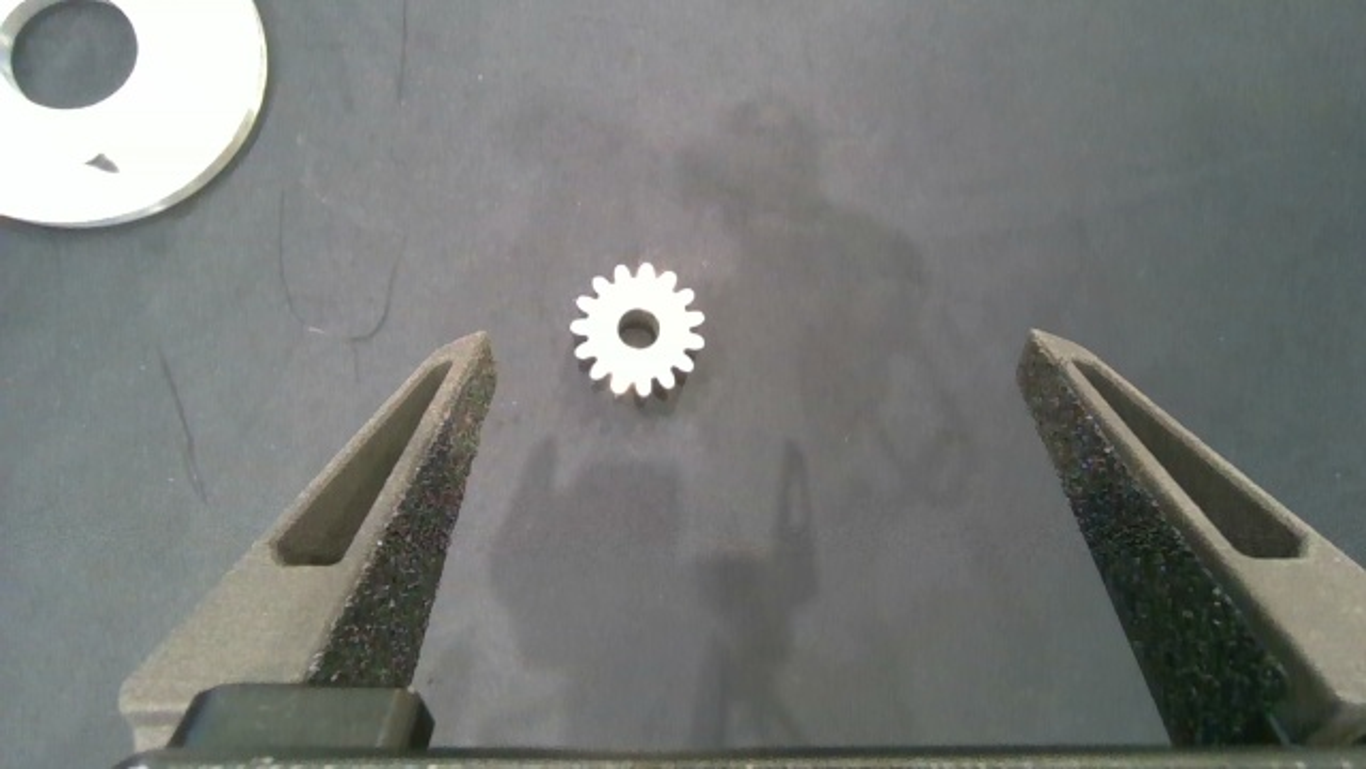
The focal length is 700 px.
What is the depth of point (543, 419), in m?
0.282
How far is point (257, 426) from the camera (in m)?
0.270
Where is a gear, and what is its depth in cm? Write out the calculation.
Position in the image: (637, 321)
Opposite edges: (593, 378), (673, 289)
Size in pixels = sqrt((673 - 593)^2 + (378 - 289)^2) = 120 px
Actual size ≈ 4.5 cm
Depth = focal length * actual size / size in pixels = 700 * 4.5 / 120 = 26.2 cm
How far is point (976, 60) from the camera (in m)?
0.321
